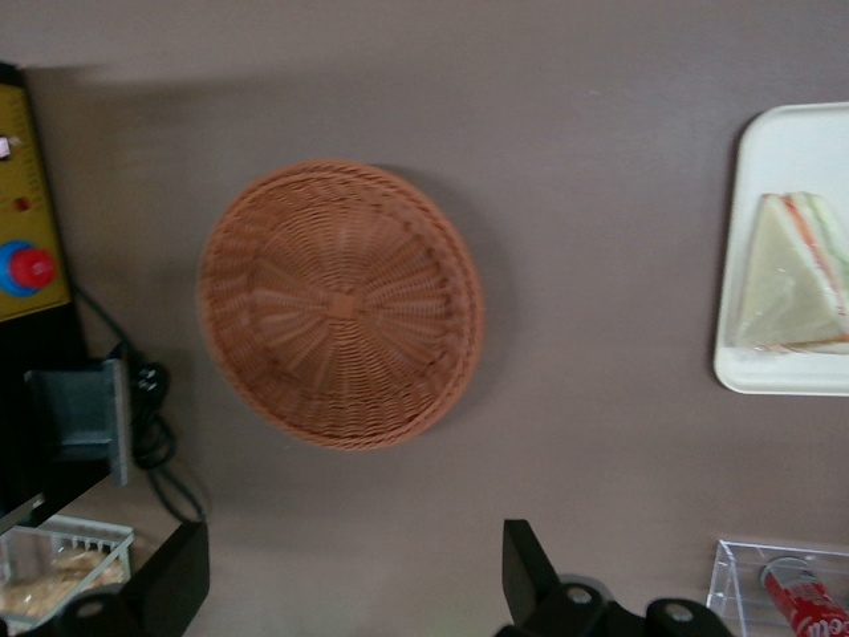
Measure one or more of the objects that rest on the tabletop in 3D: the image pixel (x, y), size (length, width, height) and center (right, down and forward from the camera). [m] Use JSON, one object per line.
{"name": "brown wicker basket", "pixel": [338, 300], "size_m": [0.281, 0.281, 0.058], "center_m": [-0.084, -0.009, 0.530]}

